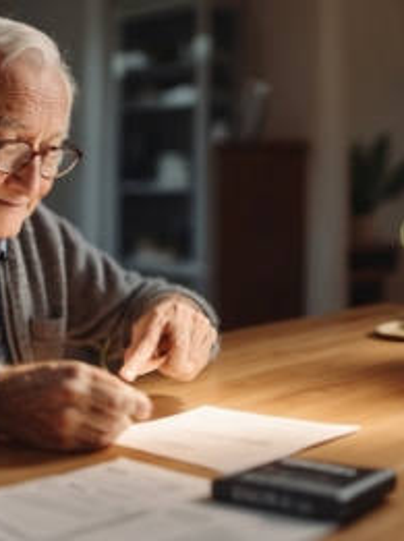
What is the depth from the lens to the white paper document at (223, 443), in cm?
99.4
